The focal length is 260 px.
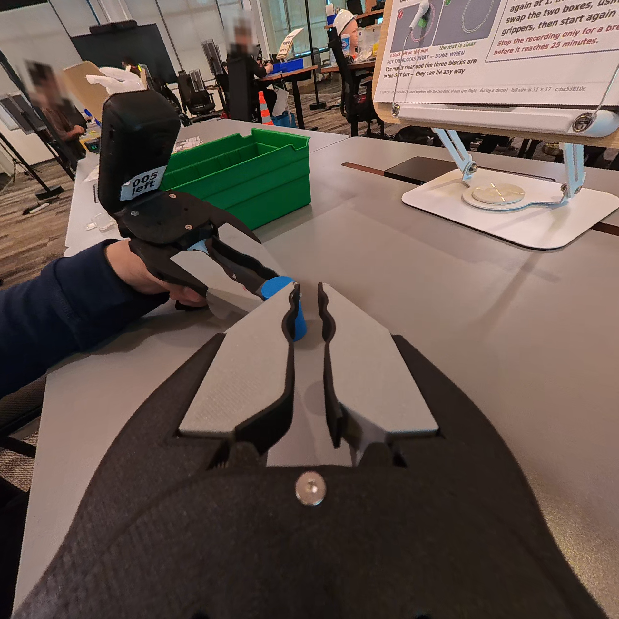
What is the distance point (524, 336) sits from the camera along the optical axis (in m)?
0.218

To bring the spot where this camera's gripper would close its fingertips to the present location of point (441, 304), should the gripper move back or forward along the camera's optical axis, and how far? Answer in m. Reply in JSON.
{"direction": "forward", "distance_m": 0.105}

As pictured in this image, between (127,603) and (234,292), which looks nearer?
(127,603)

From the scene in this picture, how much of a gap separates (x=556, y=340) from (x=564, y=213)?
8.40 inches

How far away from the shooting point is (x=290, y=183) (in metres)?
0.424

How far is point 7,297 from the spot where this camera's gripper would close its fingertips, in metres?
0.325

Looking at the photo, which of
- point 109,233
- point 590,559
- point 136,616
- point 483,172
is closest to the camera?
point 136,616

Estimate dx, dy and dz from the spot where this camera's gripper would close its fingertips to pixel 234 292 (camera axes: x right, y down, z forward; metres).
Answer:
(-0.061, 0.000, 0.059)

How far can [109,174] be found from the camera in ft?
0.630

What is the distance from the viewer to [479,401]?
0.618 feet

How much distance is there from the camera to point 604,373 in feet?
0.612

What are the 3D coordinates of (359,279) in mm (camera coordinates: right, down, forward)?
(59, -35, 303)

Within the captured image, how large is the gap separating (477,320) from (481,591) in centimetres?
23.8

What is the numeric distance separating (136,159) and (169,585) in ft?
0.751

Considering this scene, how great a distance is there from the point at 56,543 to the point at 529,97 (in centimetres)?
49.1

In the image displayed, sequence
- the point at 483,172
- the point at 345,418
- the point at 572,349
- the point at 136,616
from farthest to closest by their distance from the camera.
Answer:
1. the point at 483,172
2. the point at 572,349
3. the point at 345,418
4. the point at 136,616

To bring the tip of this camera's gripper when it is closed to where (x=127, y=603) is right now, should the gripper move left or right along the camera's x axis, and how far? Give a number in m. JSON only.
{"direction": "left", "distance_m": 0.026}

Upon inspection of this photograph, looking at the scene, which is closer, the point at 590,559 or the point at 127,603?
the point at 127,603

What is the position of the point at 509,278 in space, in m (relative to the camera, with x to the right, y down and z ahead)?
(0.206, -0.032, 0.267)

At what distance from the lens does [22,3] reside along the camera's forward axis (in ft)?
3.336

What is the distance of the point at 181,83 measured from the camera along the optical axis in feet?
15.271

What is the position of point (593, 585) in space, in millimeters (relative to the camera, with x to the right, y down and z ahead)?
(133, 130, 122)

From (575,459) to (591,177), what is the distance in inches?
17.27

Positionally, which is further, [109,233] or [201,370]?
[109,233]

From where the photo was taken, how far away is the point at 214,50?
10.173 feet

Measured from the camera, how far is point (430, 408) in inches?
2.73

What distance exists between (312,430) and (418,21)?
1.418ft
